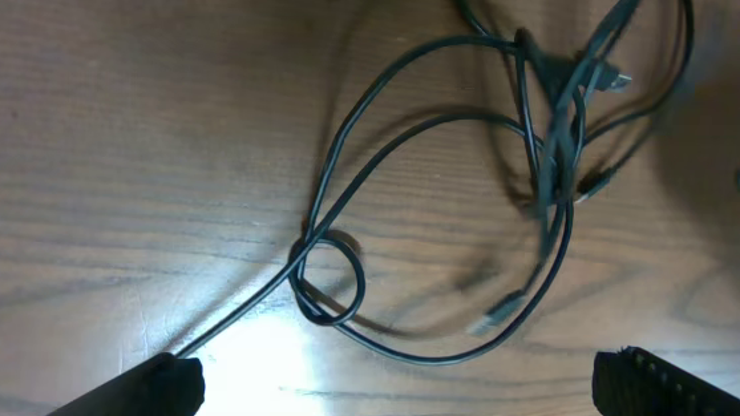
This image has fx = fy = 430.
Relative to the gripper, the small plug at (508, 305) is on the right.
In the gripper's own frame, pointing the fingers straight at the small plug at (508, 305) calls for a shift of 7 centimeters to the right and 9 centimeters down.
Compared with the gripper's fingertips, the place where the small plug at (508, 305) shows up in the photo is higher.
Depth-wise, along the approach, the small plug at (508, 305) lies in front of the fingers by 15 centimeters.
